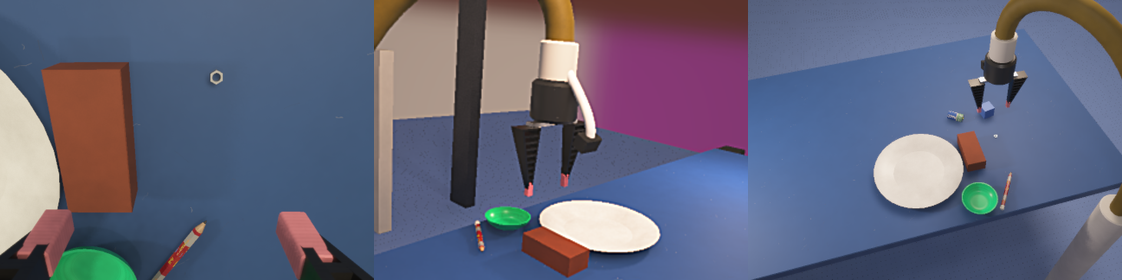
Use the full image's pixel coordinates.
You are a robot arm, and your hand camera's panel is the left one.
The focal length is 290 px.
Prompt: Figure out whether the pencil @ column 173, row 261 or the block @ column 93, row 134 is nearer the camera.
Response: Looks like the block.

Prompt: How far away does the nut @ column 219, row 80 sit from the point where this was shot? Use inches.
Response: Looks like 9.2 in.

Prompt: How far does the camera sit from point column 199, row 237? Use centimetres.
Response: Its depth is about 29.9 cm.

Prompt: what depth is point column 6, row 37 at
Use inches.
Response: About 8.7 in.

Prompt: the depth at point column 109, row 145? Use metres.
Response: 0.217 m, roughly.

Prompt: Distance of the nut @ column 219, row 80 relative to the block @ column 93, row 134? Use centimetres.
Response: It's about 10.5 cm.

